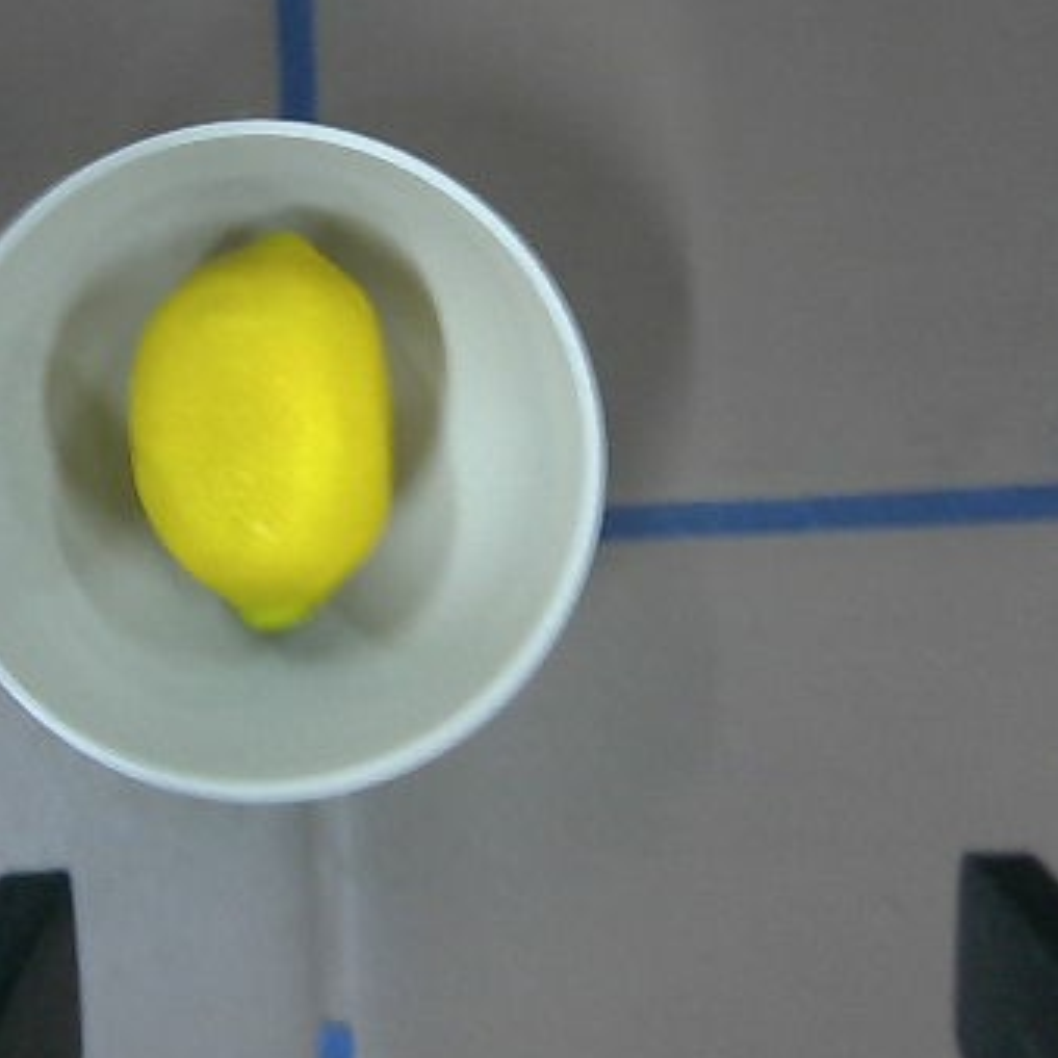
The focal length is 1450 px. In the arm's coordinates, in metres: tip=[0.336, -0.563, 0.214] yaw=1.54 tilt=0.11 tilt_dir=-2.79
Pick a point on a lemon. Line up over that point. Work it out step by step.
Lemon: at (257, 379)
Going straight down, the gripper lands at: (485, 602)
Error right in the picture ~ -0.052 m
Error up in the picture ~ 0.055 m
Picture right, in the arm's axes = (cos(yaw), sin(yaw)) = (cos(1.54), sin(1.54)) = (0.031, 1.000)
Picture up, in the arm's axes = (-sin(yaw), cos(yaw)) = (-1.000, 0.031)
Move = error right * picture right + error up * picture up = -0.052 * (0.031, 1.000) + 0.055 * (-1.000, 0.031) = (-0.057, -0.050) m
New position = tip + move = (0.336, -0.563) + (-0.057, -0.050) = (0.279, -0.613) m
Distance to move = sqrt((-0.057)**2 + (-0.050)**2) = 0.076 m
Already lined up (within 0.02 m)? 0.076 >= 0.02, so no
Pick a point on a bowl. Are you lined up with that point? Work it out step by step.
Bowl: at (126, 660)
Going straight down, the gripper lands at: (485, 602)
Error right in the picture ~ -0.090 m
Error up in the picture ~ -0.014 m
Picture right, in the arm's axes = (cos(yaw), sin(yaw)) = (cos(1.54), sin(1.54)) = (0.031, 1.000)
Picture up, in the arm's axes = (-sin(yaw), cos(yaw)) = (-1.000, 0.031)
Move = error right * picture right + error up * picture up = -0.090 * (0.031, 1.000) + (-0.014) * (-1.000, 0.031) = (0.011, -0.090) m
New position = tip + move = (0.336, -0.563) + (0.011, -0.090) = (0.347, -0.653) m
Distance to move = sqrt(0.011**2 + (-0.090)**2) = 0.091 m
Lined up (within 0.02 m)? 0.091 >= 0.02, so no
